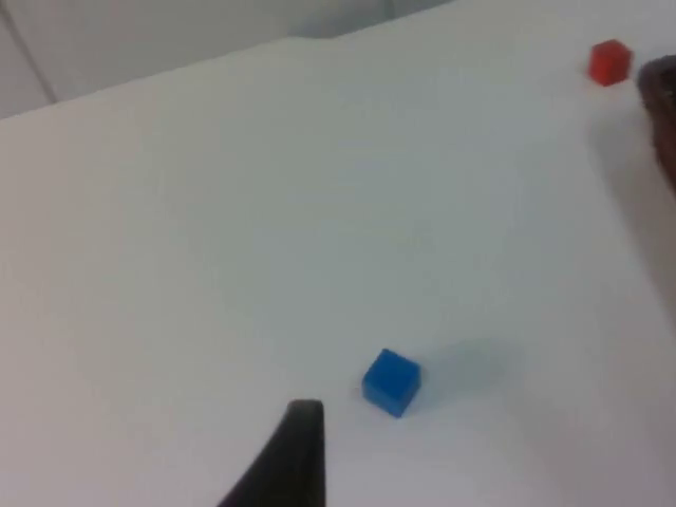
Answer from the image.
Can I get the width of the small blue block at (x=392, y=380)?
3.6 cm

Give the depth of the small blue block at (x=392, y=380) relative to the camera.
42.0 cm

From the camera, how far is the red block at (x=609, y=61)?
61.4 cm

